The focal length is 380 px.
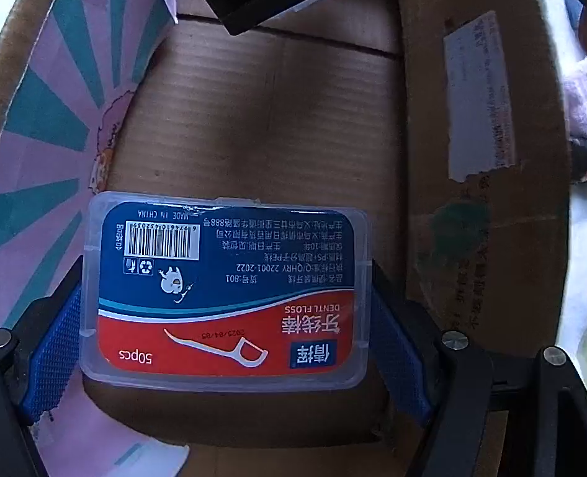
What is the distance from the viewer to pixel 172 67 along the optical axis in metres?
0.173

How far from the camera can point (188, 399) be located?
174mm

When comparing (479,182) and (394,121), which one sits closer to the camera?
(479,182)

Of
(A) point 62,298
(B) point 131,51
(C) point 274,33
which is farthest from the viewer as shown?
(C) point 274,33

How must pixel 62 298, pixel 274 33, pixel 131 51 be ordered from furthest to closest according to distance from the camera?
pixel 274 33, pixel 131 51, pixel 62 298

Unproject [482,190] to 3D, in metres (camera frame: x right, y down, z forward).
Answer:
(0.078, -0.016, 0.143)

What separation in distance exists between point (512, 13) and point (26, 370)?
19.0 cm

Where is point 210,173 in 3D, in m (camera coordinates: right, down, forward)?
(-0.039, -0.030, 0.176)

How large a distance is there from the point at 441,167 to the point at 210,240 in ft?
0.398

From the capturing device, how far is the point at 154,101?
171 mm

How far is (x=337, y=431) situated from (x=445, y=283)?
3.87 inches

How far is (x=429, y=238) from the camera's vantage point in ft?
0.581

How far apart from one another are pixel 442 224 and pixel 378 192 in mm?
41

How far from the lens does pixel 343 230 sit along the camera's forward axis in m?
0.103

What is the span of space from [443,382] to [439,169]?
11.9 centimetres

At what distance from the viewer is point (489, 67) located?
132mm

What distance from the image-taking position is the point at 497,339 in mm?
131

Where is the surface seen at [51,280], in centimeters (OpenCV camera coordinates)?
(-8.8, 1.9, 12.2)

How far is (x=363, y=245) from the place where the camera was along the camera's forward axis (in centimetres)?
10.4

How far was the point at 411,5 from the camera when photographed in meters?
0.181

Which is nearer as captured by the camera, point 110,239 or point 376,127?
point 110,239

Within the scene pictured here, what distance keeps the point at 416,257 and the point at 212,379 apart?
126mm
